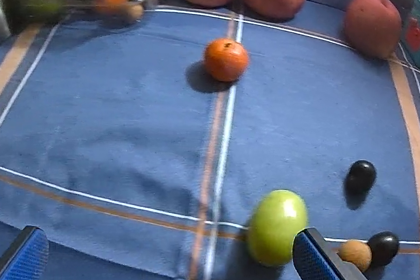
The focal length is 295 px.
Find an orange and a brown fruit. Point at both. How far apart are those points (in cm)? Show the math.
Orange: pixel (225, 59), depth ≈ 24.2 cm
Brown fruit: pixel (354, 254), depth ≈ 16.3 cm
Gap across the image ≈ 16.7 cm
Depth gap = 24.2 − 16.3 = 7.9 cm
Distance = √(gap across the image² + depth gap²) = √(16.7² + 7.9²) = 18.5 cm
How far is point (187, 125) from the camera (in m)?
0.237
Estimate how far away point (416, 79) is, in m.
0.265
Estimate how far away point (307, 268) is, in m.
0.093
